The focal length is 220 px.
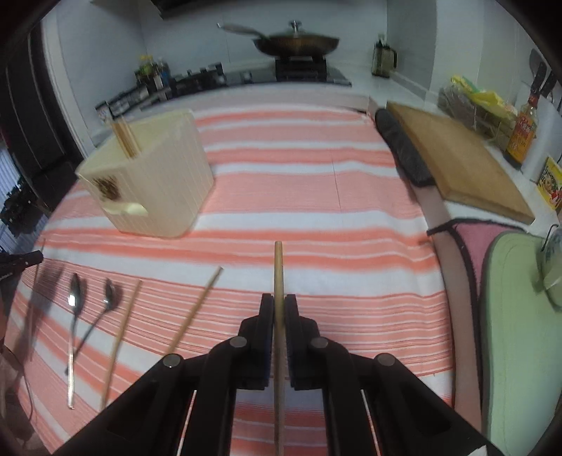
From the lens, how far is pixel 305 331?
8.1cm

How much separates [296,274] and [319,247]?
41 mm

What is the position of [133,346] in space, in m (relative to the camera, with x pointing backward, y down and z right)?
(-0.179, 0.115, -0.159)

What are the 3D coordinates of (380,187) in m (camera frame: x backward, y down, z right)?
(-0.280, -0.080, 0.150)

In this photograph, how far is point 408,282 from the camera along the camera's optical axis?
191 millimetres

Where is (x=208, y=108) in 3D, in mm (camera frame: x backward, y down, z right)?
(-509, -383, -195)

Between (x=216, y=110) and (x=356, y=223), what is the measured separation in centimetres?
51.1

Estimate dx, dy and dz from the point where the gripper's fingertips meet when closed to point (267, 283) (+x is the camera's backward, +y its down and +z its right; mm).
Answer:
(-88, 5, -11)

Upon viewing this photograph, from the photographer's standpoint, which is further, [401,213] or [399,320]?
[401,213]

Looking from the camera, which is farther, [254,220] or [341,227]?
[254,220]

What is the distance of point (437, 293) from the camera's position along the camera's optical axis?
0.589 ft

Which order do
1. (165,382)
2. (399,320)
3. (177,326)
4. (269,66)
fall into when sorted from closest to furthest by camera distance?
(165,382) < (399,320) < (177,326) < (269,66)

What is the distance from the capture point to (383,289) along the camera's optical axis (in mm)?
195

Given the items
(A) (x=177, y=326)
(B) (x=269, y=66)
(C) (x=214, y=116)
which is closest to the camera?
(A) (x=177, y=326)

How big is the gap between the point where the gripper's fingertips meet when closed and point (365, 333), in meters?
0.105

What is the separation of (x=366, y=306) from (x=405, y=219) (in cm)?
13.7

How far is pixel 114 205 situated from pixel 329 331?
29.8cm

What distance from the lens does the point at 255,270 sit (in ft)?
0.745

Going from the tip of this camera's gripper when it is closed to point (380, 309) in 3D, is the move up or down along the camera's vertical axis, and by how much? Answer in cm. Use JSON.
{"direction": "down", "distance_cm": 2.9}

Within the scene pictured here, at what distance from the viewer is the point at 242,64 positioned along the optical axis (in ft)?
2.665

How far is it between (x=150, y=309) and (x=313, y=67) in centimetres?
83.2

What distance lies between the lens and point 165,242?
0.260m

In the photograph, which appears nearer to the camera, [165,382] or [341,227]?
[165,382]

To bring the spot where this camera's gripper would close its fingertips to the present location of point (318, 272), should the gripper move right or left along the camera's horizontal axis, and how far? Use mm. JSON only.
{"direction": "right", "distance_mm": 41}

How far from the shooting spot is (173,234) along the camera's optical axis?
25.7 cm

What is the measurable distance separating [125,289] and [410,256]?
349 mm

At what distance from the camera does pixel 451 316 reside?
15.5 cm
